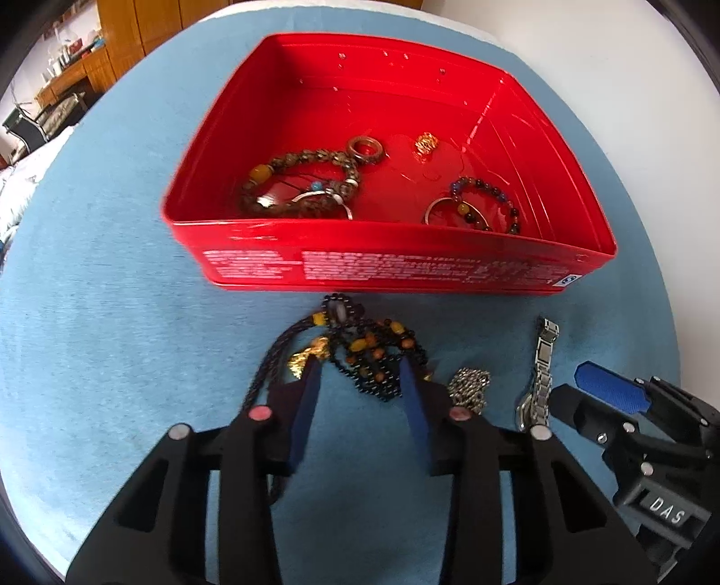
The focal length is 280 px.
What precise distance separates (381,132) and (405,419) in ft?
0.689

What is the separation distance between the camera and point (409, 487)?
119 mm

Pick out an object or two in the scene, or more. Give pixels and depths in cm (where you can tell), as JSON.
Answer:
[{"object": "cord", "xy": [369, 351]}, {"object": "bed", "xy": [27, 179]}, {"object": "silver watch", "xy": [540, 373], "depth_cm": 14.5}, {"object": "silver chain", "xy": [470, 386]}, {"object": "gold charm", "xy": [425, 143], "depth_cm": 19.1}, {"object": "red tray", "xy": [405, 266], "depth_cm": 12.0}]

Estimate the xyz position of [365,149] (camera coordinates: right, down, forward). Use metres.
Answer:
(0.004, -0.110, 0.187)

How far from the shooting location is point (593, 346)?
0.166 m

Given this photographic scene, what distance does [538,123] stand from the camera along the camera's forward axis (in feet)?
0.524

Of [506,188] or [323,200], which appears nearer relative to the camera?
[323,200]

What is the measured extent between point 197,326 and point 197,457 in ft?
0.278

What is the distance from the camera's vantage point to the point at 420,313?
5.99 inches

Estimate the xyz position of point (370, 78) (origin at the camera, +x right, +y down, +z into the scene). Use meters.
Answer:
(0.010, -0.208, 0.204)

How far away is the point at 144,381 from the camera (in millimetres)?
116

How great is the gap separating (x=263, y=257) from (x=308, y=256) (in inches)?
0.73

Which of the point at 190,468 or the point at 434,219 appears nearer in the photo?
the point at 190,468

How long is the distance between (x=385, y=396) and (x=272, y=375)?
0.057 metres

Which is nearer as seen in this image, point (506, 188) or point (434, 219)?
point (434, 219)

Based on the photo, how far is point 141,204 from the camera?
0.491 feet

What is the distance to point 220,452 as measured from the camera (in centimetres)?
6.7

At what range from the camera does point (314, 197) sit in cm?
15.9
